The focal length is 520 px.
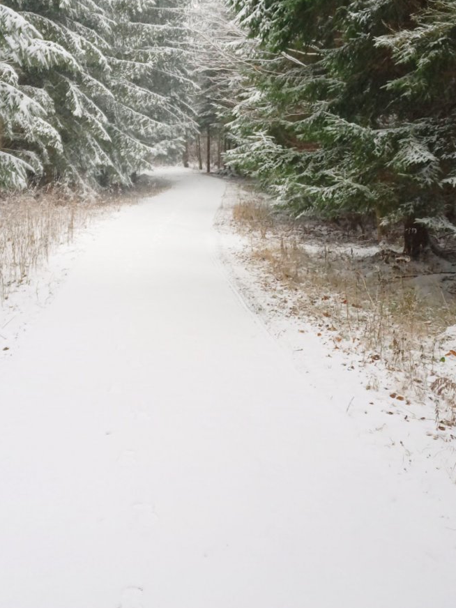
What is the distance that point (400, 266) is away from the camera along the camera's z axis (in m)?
9.88

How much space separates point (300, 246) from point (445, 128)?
546 cm

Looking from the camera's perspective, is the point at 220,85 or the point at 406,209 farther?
the point at 220,85

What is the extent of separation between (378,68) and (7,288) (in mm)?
7079

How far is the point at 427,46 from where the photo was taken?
22.1 ft

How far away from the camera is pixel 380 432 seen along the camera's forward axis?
475 cm

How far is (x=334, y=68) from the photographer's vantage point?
8.15 meters

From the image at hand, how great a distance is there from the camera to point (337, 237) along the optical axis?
15.2 metres

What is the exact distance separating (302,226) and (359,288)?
26.8 feet

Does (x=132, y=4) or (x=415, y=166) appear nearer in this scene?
(x=415, y=166)

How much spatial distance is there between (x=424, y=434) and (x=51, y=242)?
30.2 feet

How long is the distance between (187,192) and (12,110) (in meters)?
20.2

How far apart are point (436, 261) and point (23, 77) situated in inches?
510

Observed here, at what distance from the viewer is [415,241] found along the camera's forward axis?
10.2m

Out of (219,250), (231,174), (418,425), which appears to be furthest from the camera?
(231,174)

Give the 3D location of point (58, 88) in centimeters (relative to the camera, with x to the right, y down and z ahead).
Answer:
(-546, -699, 1545)

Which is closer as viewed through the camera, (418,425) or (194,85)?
(418,425)

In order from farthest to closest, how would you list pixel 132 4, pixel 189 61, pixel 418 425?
pixel 189 61, pixel 132 4, pixel 418 425

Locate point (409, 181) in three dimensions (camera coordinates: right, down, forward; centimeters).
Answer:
(282, -198, 831)

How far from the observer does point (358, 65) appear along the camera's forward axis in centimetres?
817

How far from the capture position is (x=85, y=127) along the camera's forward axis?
16348 mm

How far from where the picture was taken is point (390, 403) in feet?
17.2

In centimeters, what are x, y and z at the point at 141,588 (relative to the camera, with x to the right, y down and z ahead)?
(-48, 149, 296)
